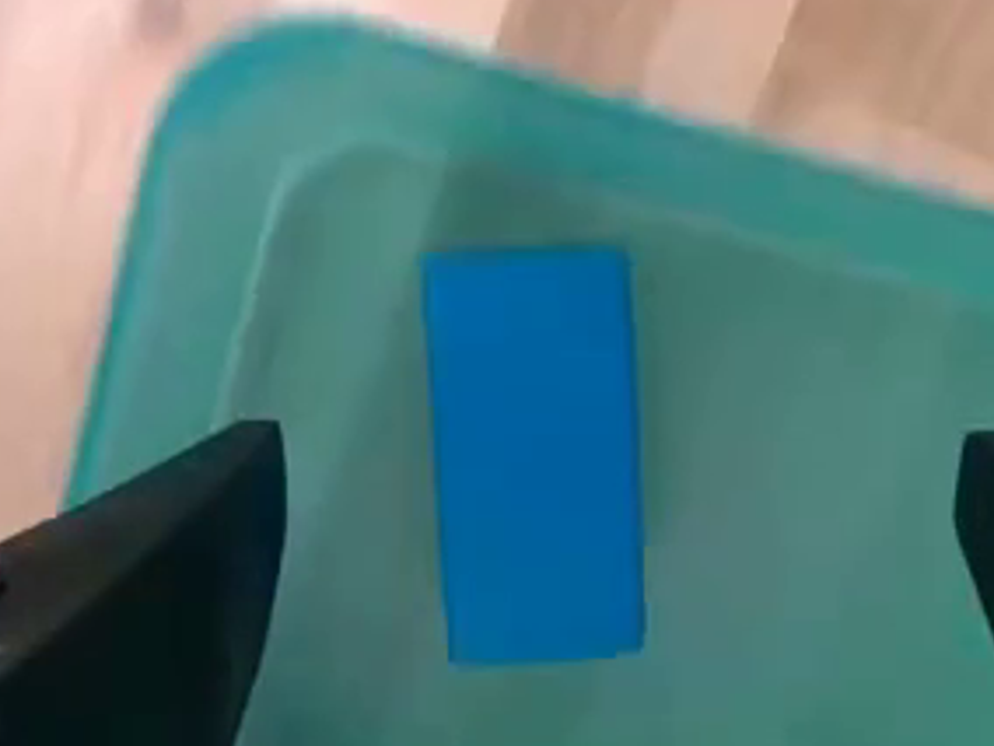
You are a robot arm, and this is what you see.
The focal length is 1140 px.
the blue block located at (530, 337) real width ... 0.03 metres
the blue block located at (530, 337) depth from viewpoint ... 0.17 metres
longest extent of the blue block located at (530, 337) ... 0.06 metres
